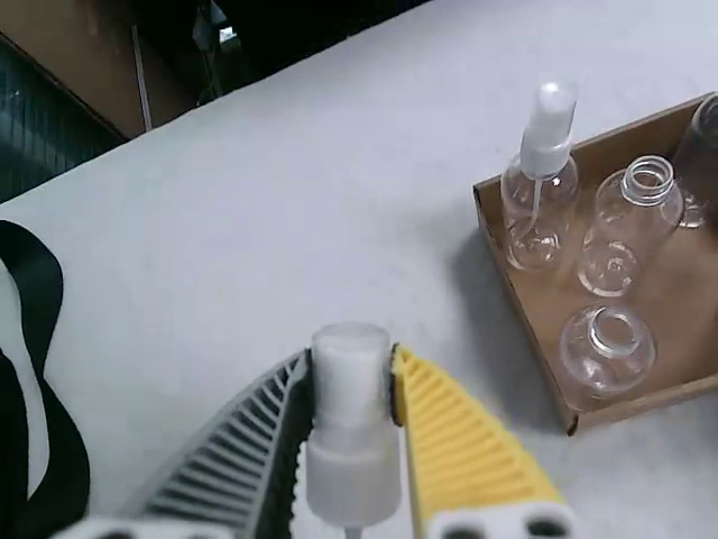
In camera coordinates, point [273, 311] has a depth of 0.383 metres.
The z-distance from the camera to the capped bottle at [539, 185] is 0.262 metres.
The box at [518, 301] appears at a camera distance of 0.310 metres.
The estimated depth of point [651, 89] from the camera is 0.374 metres.
Measured from the camera, point [670, 33] is 0.387 metres away.
Looking at point [291, 143] and point [578, 425], the one further back is point [291, 143].
From the viewpoint of this photo, point [609, 380] is 0.308 metres away.
Point [134, 283] is at a depth of 0.424 metres.
